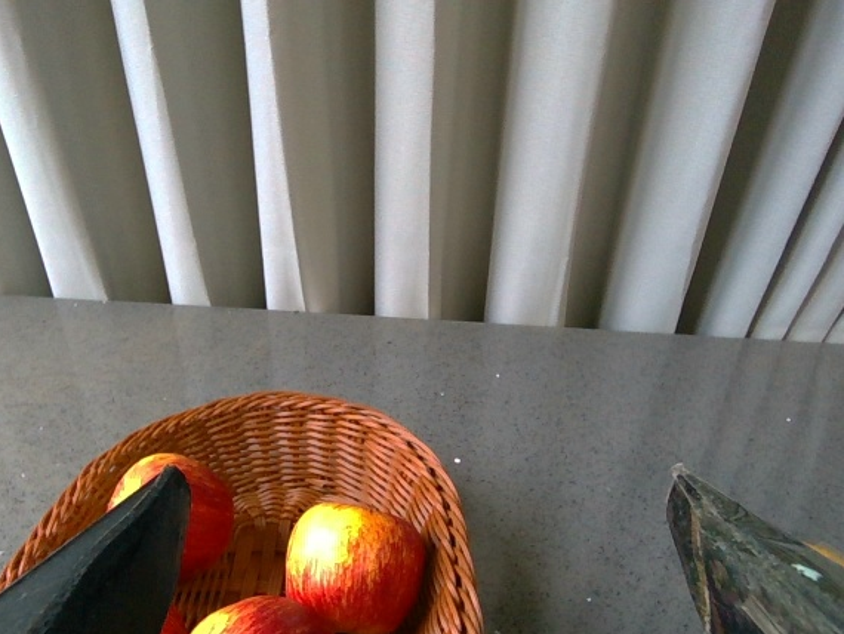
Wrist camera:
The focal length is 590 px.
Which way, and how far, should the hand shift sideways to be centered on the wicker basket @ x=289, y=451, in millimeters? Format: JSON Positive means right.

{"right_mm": -66}

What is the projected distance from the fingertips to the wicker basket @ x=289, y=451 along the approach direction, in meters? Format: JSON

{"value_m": 0.264}

